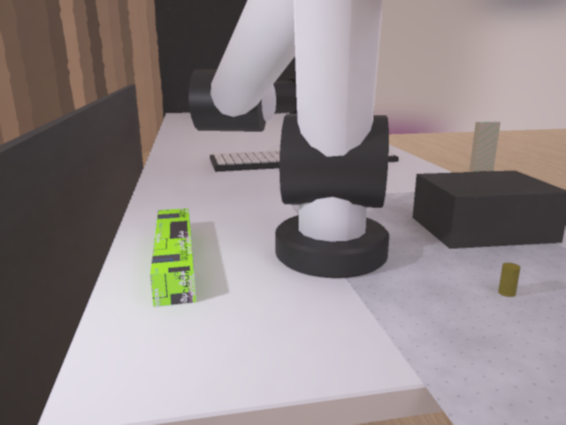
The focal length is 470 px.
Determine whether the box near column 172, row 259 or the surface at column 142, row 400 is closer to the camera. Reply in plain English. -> The surface at column 142, row 400 is closer.
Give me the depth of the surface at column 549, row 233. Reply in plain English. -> The surface at column 549, row 233 sits about 618 millimeters away.
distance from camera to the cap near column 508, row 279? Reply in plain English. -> Its depth is about 480 millimeters.
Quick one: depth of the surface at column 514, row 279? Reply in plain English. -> The camera is 479 millimeters from the surface at column 514, row 279.
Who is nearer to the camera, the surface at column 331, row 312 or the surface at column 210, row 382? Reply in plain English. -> The surface at column 210, row 382 is in front.
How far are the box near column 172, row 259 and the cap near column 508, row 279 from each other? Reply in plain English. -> Best guess: 349 millimeters.
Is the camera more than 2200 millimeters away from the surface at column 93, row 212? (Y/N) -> N
